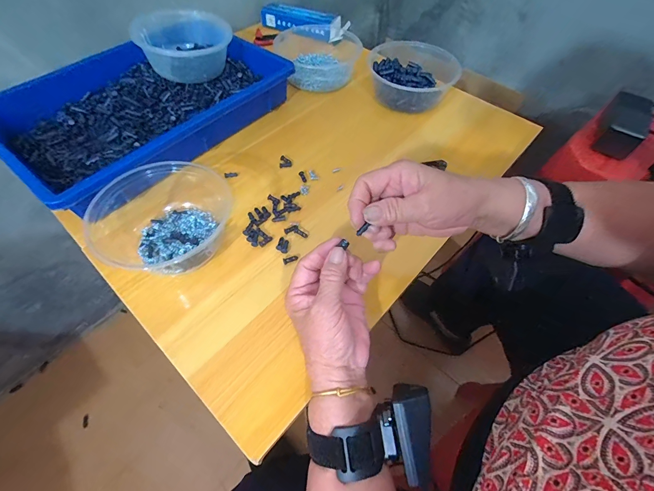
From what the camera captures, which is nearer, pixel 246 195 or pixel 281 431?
pixel 281 431

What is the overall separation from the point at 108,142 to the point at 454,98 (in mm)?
534

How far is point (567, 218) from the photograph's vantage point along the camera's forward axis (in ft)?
0.888

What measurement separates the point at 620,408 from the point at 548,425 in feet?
0.132

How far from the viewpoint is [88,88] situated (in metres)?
0.481

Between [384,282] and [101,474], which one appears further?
[101,474]

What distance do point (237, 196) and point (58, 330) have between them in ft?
2.297

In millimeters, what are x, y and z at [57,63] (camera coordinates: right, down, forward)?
(-430, -291, 503)

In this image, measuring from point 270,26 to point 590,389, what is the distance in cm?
76.6

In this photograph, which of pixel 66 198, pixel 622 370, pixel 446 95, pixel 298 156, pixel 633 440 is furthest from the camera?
pixel 446 95

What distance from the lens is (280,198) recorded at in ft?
1.313

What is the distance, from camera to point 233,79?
1.705 feet

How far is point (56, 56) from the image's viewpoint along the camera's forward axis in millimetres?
501

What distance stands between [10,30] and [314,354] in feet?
2.036

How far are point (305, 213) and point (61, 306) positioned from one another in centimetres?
69.3

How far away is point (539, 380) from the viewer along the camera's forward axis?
0.951 feet

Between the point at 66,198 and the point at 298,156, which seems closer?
the point at 66,198

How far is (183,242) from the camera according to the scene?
1.150 feet

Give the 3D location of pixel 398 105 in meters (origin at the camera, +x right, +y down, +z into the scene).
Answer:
(0.113, -0.221, 0.499)

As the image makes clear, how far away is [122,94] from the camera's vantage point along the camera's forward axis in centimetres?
47.6

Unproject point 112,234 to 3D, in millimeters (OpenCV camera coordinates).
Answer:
(-256, -13, 376)

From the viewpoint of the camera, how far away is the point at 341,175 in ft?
1.411

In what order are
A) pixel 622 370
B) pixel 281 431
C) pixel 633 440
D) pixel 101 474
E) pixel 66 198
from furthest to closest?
pixel 101 474
pixel 66 198
pixel 281 431
pixel 622 370
pixel 633 440
